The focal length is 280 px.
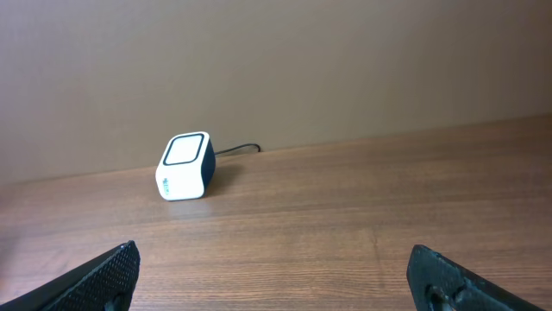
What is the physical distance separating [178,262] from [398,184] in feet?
1.123

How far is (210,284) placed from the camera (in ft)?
1.080

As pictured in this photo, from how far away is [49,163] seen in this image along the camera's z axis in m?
0.730

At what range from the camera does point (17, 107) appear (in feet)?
2.175

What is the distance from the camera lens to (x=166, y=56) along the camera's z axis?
57.6cm

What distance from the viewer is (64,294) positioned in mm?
62

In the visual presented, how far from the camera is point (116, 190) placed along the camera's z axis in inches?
24.07

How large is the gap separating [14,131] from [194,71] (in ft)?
1.680

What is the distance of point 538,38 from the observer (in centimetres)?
49.5

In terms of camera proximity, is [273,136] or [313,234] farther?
[273,136]

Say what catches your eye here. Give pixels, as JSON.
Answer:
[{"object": "black cable", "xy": [250, 144]}]

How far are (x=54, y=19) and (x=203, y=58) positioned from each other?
31.2cm

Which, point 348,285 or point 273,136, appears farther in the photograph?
point 273,136

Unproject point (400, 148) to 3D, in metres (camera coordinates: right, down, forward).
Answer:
(0.246, -0.012, 0.541)

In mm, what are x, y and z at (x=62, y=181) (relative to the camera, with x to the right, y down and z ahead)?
(-548, 71, 720)

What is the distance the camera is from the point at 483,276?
274mm

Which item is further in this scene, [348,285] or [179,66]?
[179,66]

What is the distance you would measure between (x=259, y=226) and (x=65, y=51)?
1.848ft
